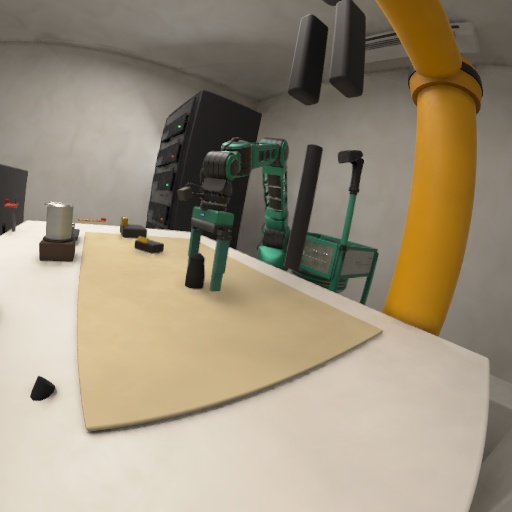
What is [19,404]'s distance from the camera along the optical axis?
0.14 m

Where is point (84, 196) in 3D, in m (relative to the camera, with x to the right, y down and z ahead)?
(-2.143, -0.743, 2.508)

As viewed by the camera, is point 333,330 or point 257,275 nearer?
point 333,330

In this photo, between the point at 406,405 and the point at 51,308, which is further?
the point at 51,308

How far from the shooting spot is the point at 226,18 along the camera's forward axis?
5.212 ft

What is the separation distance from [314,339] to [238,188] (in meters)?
1.72

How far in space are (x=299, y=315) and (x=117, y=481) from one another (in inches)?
18.95

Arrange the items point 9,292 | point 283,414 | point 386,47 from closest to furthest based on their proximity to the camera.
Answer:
point 283,414
point 9,292
point 386,47

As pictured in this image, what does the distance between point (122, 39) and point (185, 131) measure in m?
1.98

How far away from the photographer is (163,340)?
0.34 meters

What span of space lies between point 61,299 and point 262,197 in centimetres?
326.3

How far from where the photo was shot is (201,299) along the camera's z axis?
53.3 cm

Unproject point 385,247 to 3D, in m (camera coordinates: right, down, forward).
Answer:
(1.192, -0.078, 2.060)

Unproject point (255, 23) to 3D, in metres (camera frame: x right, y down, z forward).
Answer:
(-0.005, -2.254, 1.640)

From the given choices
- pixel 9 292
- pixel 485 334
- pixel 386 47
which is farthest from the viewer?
pixel 386 47

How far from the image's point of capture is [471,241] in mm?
1427

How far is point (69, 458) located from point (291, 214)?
9.977ft

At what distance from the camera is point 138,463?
0.14 metres

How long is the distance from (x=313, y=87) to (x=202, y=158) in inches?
65.64

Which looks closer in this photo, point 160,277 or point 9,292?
point 9,292

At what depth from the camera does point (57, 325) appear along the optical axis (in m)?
0.29

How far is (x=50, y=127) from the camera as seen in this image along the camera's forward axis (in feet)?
6.44

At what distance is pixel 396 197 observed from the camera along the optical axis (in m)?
1.97
